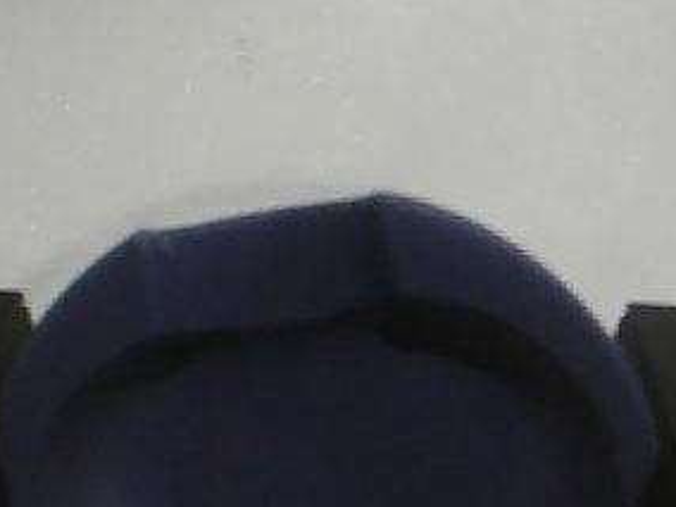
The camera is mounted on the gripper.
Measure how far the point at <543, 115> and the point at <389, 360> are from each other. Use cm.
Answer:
18.6cm
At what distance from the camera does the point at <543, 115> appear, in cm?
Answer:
26.7cm
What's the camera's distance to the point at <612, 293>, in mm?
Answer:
273mm
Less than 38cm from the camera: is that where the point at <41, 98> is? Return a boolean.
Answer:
true
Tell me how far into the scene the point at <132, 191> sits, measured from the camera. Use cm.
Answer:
26.9cm
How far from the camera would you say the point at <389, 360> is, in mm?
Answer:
90mm
